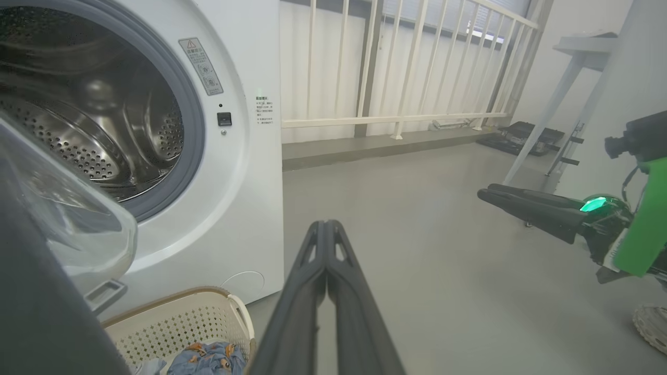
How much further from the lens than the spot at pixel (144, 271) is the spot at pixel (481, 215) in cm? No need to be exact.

65 cm.

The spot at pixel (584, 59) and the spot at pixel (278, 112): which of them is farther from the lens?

The spot at pixel (584, 59).

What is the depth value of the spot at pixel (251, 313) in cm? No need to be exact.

59 cm.

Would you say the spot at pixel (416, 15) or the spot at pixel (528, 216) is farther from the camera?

The spot at pixel (416, 15).

